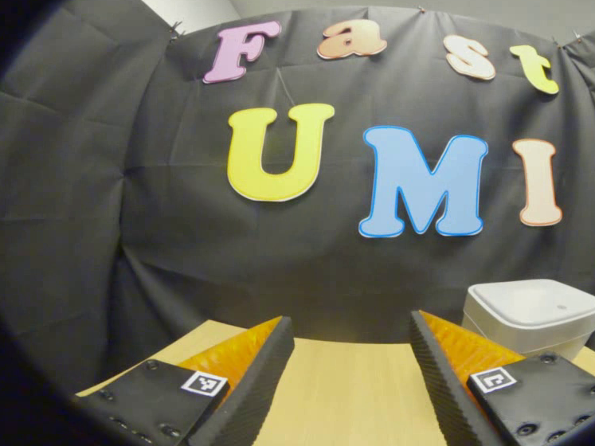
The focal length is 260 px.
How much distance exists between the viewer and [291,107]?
0.724 metres

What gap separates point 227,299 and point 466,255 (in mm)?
781

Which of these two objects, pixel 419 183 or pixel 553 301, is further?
pixel 419 183

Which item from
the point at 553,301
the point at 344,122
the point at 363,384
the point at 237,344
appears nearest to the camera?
the point at 237,344

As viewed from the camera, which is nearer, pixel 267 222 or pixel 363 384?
pixel 363 384

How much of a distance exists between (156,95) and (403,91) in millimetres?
993

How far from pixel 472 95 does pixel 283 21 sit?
2.669 feet

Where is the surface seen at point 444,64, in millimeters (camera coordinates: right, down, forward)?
(478, -622, 600)

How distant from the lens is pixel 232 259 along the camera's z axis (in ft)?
2.583

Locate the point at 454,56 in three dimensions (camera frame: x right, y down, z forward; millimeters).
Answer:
(540, -693, 606)

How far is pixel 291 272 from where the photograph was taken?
0.750 metres

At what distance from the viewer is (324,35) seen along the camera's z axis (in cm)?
69.6

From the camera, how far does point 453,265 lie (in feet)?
2.112

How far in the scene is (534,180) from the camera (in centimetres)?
55.4

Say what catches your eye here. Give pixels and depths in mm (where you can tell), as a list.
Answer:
- desktop [349,405]
- booth wall [174,230]: 832 mm

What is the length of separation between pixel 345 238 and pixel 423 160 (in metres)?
0.344

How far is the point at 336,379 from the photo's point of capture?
54.1 centimetres

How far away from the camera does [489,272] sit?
2.027ft
